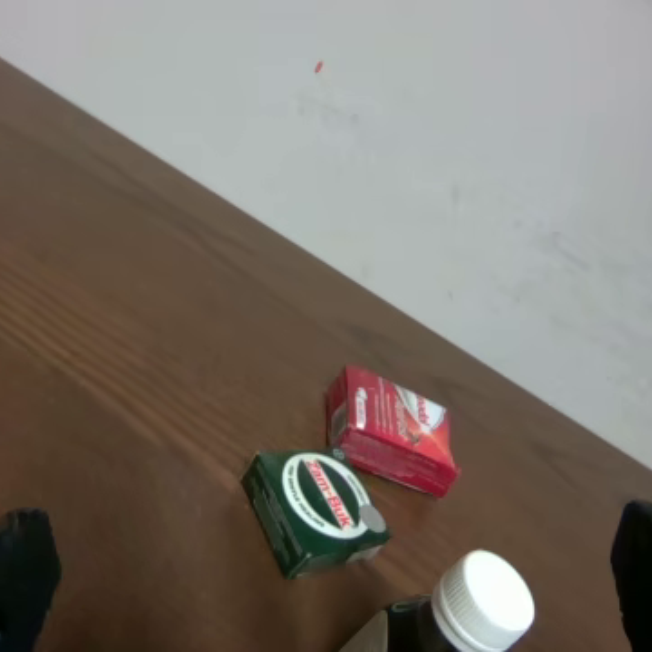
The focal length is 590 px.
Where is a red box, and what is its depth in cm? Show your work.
Location: (386, 426)
Edge pixels: (327, 402), (454, 462)
Apparent span = √((454 − 327)² + (462 − 402)²) = 140 px
Real span ≈ 9.5 cm
Depth = focal length × real span ÷ apparent span = 590 × 9.5 ÷ 140 = 40.0 cm
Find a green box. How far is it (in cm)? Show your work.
Location: (323, 524)
Edge pixels: (290, 451), (340, 563)
Apparent span = √((340 − 290)² + (563 − 451)²) = 123 px
Real span ≈ 6.4 cm
Depth = focal length × real span ÷ apparent span = 590 × 6.4 ÷ 123 = 30.7 cm
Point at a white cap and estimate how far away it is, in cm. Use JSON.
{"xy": [484, 604], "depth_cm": 19.2}
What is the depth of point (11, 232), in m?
0.414
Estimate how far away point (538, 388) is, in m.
0.632
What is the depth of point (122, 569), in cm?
25.9
